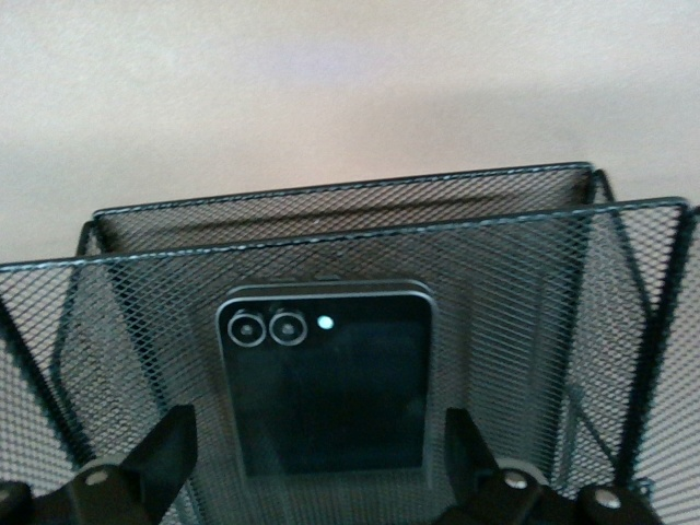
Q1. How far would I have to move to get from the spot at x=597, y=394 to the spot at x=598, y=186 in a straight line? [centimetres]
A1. 10.6

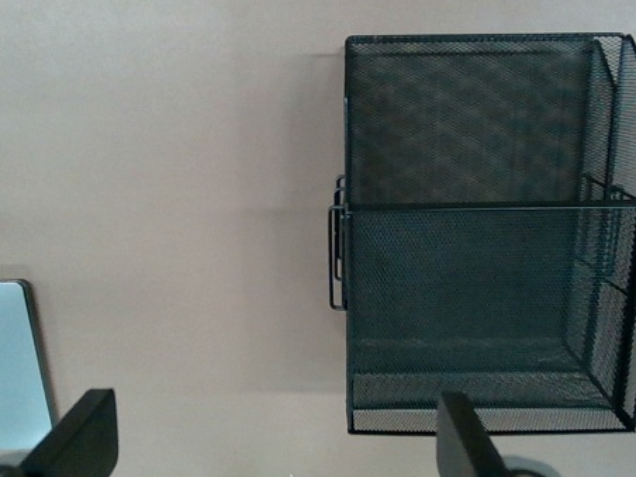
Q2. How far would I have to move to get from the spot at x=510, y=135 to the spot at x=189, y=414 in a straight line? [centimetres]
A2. 48.0

